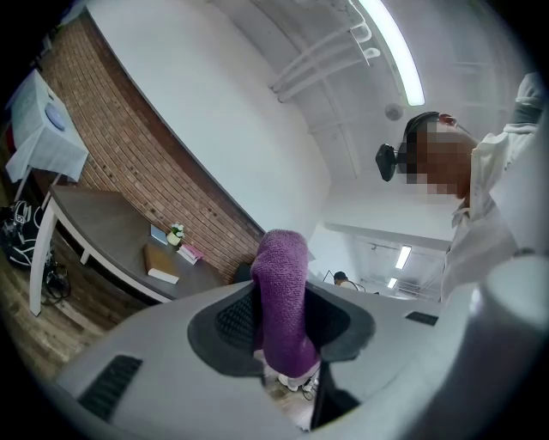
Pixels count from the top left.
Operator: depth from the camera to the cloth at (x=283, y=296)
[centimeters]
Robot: About 8.3 centimeters from the camera.
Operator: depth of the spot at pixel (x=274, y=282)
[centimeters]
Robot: About 8.6 centimeters from the camera.
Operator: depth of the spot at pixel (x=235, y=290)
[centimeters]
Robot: About 8.4 centimeters from the camera.
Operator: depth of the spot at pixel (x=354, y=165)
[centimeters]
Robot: About 192.0 centimeters from the camera.
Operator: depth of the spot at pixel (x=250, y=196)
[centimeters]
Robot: About 134.3 centimeters from the camera.
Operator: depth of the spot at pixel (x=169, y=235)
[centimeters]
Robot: About 89.8 centimeters from the camera.
